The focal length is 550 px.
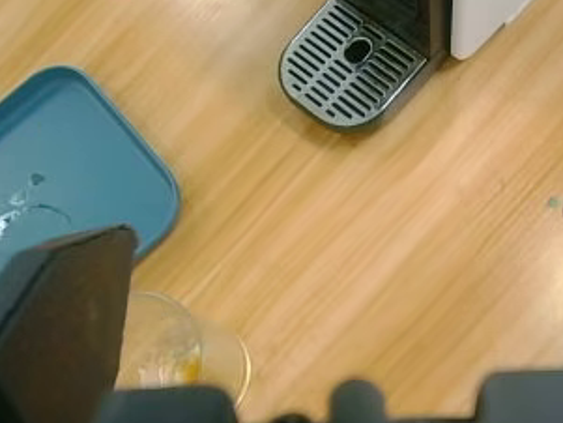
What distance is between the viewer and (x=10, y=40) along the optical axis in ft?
1.580

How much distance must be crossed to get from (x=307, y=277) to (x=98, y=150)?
18.4 centimetres

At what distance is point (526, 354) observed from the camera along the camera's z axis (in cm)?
30.7

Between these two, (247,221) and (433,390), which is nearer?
(433,390)

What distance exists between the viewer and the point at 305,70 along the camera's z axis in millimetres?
378

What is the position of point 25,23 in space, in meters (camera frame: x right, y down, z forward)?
(-0.199, -0.146, 0.483)

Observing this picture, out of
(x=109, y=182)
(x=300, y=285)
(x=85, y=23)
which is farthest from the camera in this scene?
(x=85, y=23)

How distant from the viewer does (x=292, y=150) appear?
0.390 meters

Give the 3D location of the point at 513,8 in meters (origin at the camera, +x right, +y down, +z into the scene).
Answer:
(0.154, -0.135, 0.368)

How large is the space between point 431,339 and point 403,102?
158 mm

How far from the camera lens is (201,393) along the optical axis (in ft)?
0.192

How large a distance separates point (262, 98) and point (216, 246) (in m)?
0.111

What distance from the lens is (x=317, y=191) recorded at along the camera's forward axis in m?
0.375

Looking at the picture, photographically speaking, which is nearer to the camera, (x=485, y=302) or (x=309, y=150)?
(x=485, y=302)

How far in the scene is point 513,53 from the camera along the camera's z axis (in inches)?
14.56

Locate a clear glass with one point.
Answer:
[176,349]

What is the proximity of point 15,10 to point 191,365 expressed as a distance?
1.074 feet

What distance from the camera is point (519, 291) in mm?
320
